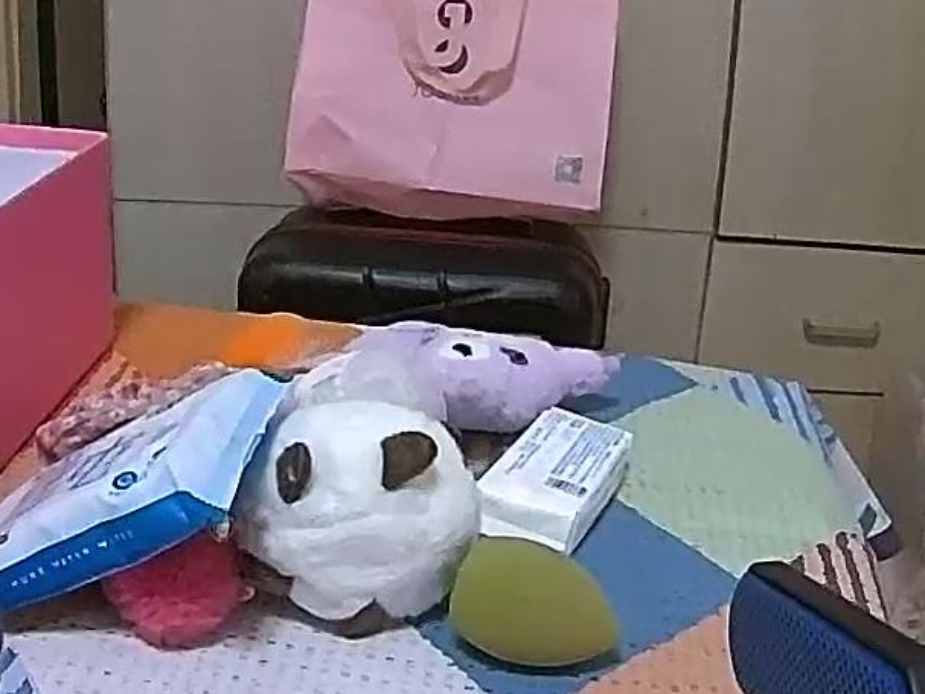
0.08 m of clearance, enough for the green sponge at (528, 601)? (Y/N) Y
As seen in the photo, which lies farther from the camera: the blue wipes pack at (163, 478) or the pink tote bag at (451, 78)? pink tote bag
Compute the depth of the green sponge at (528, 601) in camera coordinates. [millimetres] 344
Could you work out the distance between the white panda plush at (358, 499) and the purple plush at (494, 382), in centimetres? 14.1
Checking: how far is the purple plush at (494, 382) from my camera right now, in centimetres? 47.2
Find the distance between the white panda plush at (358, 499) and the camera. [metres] 0.346
